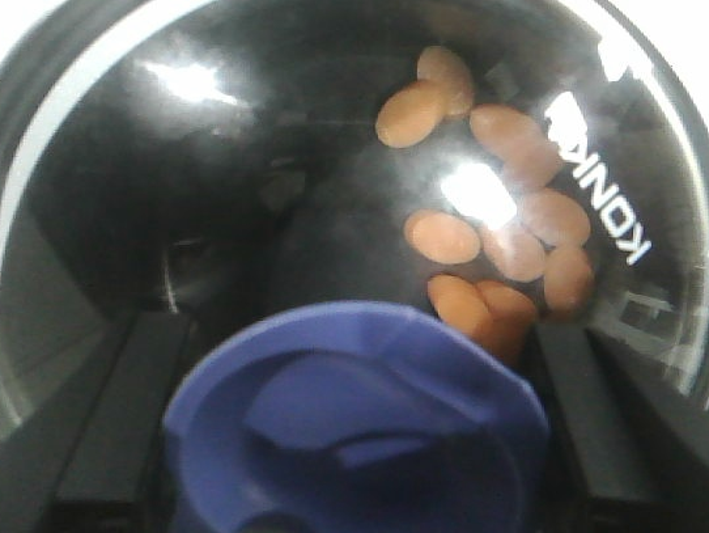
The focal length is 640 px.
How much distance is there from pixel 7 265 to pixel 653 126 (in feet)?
0.406

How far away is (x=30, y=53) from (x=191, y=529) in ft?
0.297

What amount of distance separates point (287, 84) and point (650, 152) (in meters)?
0.076

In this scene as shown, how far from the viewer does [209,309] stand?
0.717 ft

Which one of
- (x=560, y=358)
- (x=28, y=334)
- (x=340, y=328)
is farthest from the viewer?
(x=28, y=334)

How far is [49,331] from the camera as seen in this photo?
0.419 ft

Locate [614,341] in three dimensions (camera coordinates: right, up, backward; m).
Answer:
(0.039, -0.011, -0.097)

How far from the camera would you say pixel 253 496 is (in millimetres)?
86

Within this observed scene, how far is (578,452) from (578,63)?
76mm

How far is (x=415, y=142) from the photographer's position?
141 mm

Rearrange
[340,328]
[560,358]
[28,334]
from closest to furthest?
1. [340,328]
2. [560,358]
3. [28,334]

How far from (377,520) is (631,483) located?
0.033m

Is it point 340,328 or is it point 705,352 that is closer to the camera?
point 340,328

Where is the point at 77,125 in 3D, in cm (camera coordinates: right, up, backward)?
(-5.2, 2.7, -12.0)

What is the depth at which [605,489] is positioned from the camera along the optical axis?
0.251 feet

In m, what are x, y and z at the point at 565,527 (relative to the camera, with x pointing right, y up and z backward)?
(0.026, -0.032, -0.083)

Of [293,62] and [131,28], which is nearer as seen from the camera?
[131,28]

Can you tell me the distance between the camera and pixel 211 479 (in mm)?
85

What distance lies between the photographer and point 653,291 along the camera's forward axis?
14.5 centimetres

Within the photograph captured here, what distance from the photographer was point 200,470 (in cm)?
8.4

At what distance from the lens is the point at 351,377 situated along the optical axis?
0.079 meters

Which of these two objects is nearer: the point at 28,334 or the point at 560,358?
the point at 560,358

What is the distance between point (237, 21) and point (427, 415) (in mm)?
77
